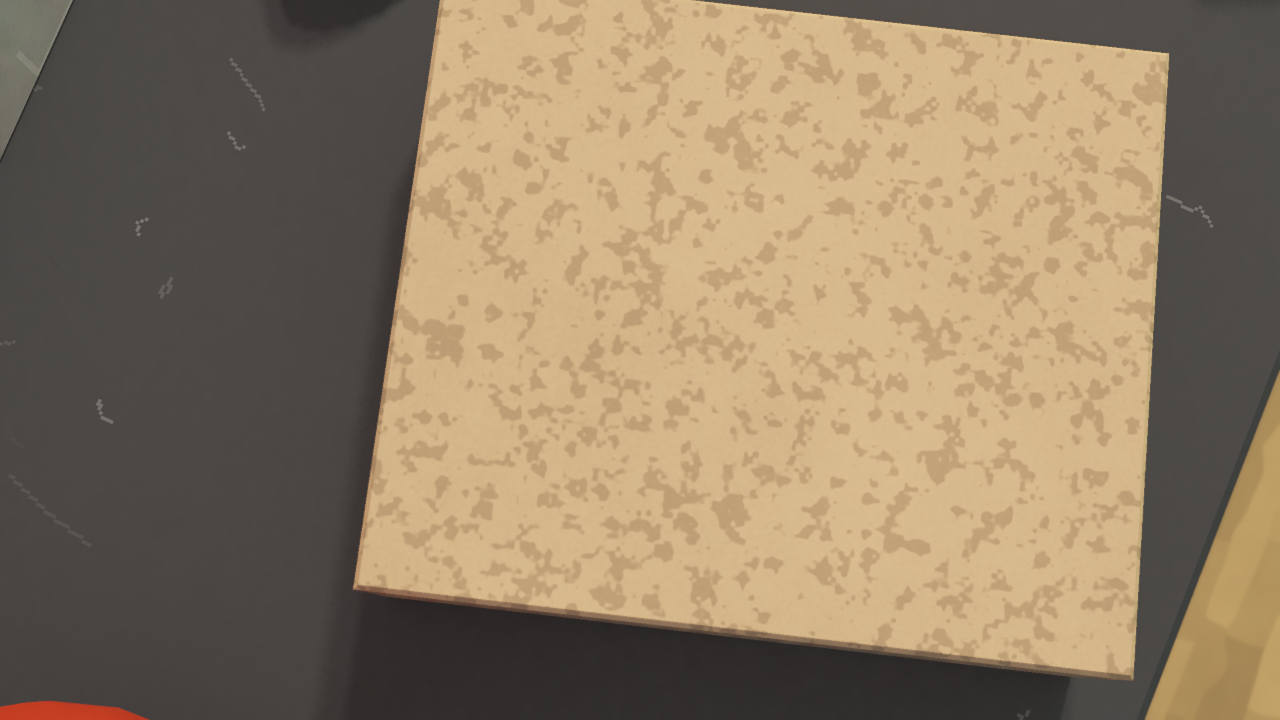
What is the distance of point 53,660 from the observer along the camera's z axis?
28.0 cm

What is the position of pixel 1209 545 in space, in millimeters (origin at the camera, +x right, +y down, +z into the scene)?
(104, 34, 286)

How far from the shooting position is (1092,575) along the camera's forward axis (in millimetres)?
248

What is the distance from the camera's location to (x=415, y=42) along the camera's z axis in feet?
0.988

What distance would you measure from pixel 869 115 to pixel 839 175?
0.012 m

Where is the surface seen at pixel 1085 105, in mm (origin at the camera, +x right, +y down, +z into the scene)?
(74, -42, 262)

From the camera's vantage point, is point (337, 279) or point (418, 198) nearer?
point (418, 198)

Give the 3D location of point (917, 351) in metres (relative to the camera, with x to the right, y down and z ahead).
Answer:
(0.045, -0.001, 0.254)

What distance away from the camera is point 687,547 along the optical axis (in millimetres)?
248

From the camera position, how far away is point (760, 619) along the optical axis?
24.6cm

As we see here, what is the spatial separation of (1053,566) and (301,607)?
131 millimetres

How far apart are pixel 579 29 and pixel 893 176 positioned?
58mm

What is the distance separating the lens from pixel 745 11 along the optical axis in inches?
10.42

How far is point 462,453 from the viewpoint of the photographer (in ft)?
0.823

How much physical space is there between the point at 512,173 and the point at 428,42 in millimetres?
55

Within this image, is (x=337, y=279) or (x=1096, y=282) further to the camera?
(x=337, y=279)

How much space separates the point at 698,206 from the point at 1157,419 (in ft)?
0.321

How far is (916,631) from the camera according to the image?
24.6 centimetres

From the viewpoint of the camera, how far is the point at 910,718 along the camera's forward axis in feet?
0.915

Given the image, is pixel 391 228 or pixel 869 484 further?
pixel 391 228

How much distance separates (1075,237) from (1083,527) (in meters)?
0.047
